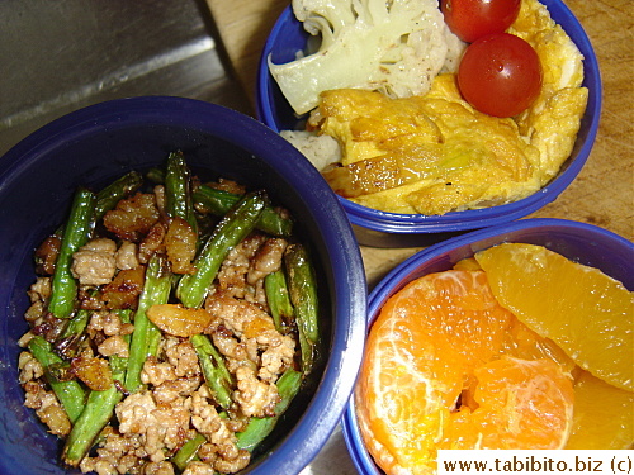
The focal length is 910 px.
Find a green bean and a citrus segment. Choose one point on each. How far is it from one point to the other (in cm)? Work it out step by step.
Green bean: at (97, 409), depth ~ 24.9 cm
Citrus segment: at (514, 407), depth ~ 27.0 cm
Gap across the image ~ 11.9 cm
Depth gap = 27.0 - 24.9 = 2.1 cm
Straight-line distance = sqrt(gap across the image**2 + depth gap**2) = sqrt(11.9**2 + 2.1**2) = 12.1 cm
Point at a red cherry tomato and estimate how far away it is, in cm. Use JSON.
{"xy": [500, 75], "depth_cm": 29.6}
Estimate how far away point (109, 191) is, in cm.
26.4
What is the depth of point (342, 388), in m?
0.237
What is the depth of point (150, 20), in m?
0.377
